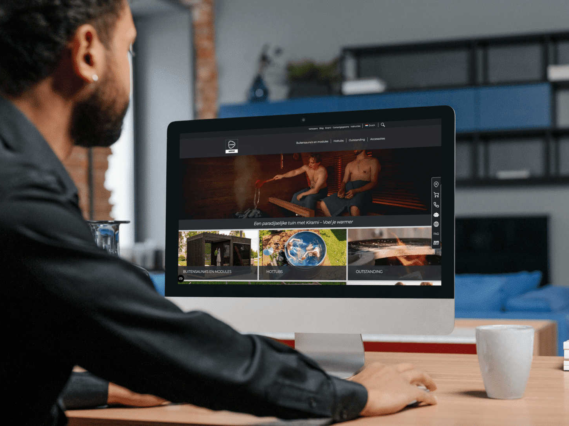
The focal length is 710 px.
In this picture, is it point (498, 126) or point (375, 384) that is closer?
point (375, 384)

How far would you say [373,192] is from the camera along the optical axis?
3.81ft

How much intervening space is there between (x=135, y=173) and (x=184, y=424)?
5712 mm

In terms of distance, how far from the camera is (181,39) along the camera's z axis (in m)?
6.38

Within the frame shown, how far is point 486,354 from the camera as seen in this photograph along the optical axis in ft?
3.07

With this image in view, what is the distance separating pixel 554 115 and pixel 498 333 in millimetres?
5078

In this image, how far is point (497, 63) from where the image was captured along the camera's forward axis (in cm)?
578

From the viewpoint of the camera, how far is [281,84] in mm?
6360

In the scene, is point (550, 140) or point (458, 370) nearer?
point (458, 370)

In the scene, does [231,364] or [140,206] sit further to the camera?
[140,206]

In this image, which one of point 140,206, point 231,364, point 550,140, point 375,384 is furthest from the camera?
point 140,206

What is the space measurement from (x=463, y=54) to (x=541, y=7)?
0.69 meters

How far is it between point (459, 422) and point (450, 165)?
45 cm

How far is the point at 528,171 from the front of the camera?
557 cm

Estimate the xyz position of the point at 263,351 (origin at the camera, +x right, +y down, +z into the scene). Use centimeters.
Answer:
(-2, 14, 71)

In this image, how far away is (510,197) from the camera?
5.71 meters

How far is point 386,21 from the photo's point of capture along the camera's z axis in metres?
6.07

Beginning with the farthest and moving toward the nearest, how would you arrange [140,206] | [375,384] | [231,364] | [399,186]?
[140,206] > [399,186] > [375,384] > [231,364]

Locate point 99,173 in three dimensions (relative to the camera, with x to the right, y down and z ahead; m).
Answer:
(-1.41, -0.30, 5.36)

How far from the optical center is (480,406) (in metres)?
0.90

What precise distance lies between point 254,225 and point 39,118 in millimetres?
514

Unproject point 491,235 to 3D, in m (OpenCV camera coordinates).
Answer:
(1.63, 0.17, 5.61)

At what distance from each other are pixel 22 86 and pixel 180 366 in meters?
0.34
